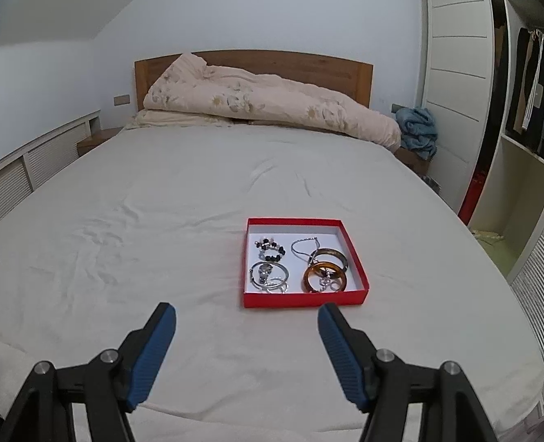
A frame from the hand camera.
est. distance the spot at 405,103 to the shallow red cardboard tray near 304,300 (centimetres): 206.8
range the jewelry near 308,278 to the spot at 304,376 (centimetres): 17.3
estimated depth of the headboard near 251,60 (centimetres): 157.0
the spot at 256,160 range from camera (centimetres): 92.9
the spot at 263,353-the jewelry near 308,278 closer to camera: spot at 263,353
